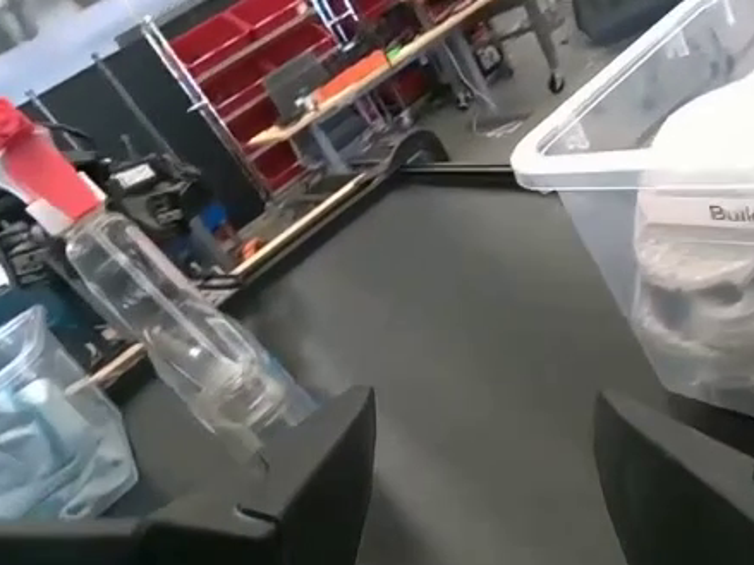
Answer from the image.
Operator: Give me the side offset to the red lid, measured from the fingertips.
Robot: 19.1 cm to the left
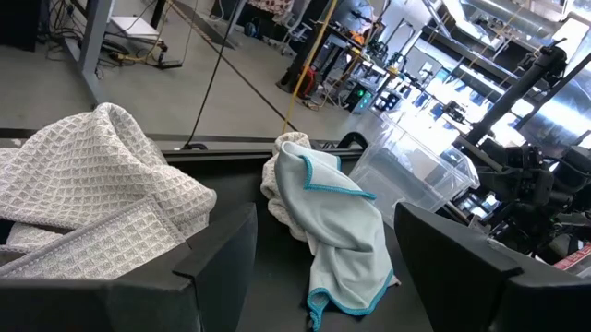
Operator: Give me the side offset to the soft blue towel at (333, 211), measured from the fingertips.
Robot: 3.0 cm to the right
